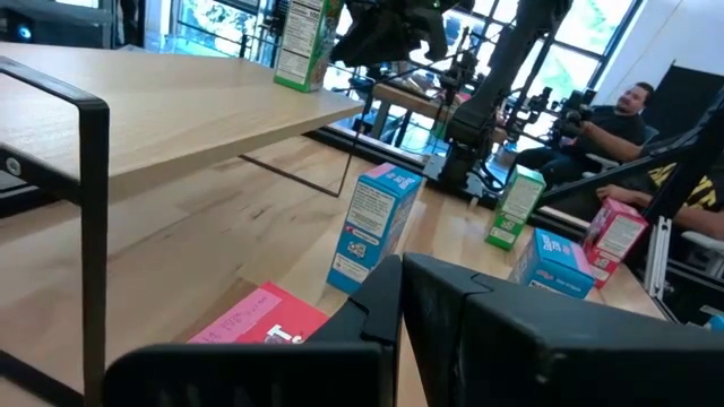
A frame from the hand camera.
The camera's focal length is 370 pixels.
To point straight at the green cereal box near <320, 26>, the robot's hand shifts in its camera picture up.
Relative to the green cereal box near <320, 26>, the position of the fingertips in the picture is lower.
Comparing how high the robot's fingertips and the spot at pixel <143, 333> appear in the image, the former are higher.
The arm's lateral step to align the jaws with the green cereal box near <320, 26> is 6.2 centimetres to the left.
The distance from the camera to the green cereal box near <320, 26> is 41.2 centimetres.
